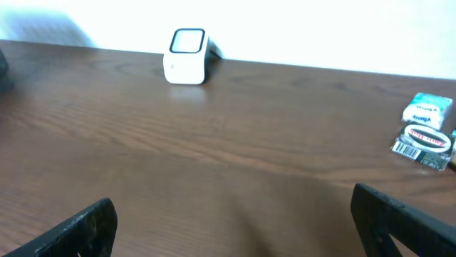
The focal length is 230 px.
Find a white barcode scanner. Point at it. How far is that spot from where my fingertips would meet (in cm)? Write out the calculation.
Where the fingertips would meet: pixel (225, 212), depth: about 9.5 cm
White barcode scanner: pixel (186, 56), depth: about 46.8 cm
Forward = object depth - fingertip depth = 46.8 - 9.5 = 37.3 cm
Right of the fingertips: about -8.0 cm
Down from the fingertips: about -17.8 cm
Total distance = sqrt(forward^2 + right^2 + down^2) = sqrt(37.3^2 + (-8.0)^2 + (-17.8)^2) = 42.1 cm
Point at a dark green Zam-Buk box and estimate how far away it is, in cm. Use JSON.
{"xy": [423, 143], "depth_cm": 32.9}
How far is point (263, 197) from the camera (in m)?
0.293
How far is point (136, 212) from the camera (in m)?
0.281
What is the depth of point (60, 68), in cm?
58.2
